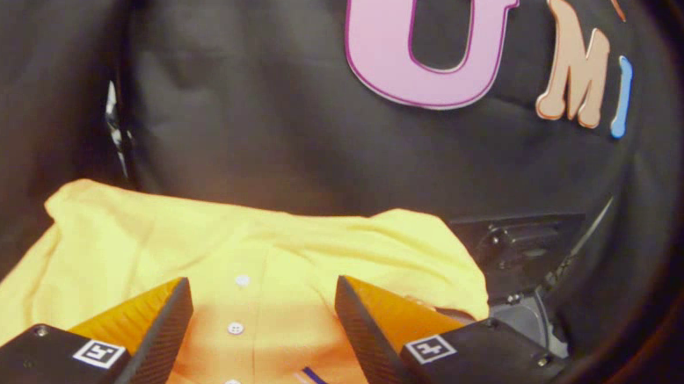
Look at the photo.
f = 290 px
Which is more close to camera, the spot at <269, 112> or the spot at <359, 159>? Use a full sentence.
For the spot at <269, 112> versus the spot at <359, 159>, closer to the camera is the spot at <269, 112>.
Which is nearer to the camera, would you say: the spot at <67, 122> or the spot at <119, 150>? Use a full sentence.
Of the two, the spot at <67, 122> and the spot at <119, 150>, the one nearest the camera is the spot at <67, 122>.
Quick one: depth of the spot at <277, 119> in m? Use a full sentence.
From the lens, the spot at <277, 119> is about 0.437 meters away.
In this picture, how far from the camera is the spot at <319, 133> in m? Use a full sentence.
The spot at <319, 133> has a depth from the camera of 0.459 meters.
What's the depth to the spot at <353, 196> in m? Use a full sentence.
The z-distance from the camera to the spot at <353, 196> is 0.542 meters.
